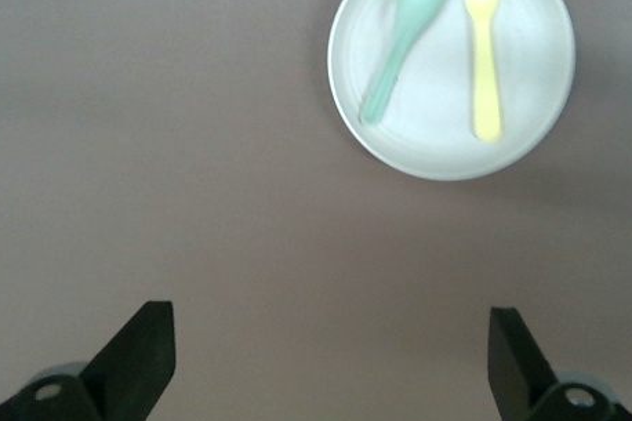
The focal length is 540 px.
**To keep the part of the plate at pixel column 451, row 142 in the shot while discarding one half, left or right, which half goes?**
left

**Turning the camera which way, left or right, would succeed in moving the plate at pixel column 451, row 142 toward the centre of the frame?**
right

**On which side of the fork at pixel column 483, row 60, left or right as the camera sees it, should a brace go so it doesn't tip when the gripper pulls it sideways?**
left

